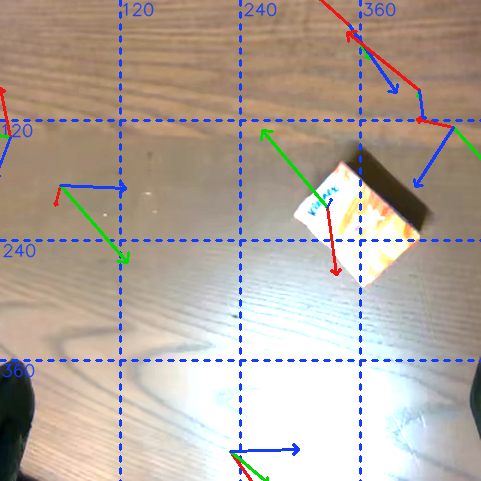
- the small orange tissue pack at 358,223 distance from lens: 0.293 m.
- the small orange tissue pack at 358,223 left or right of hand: Right.
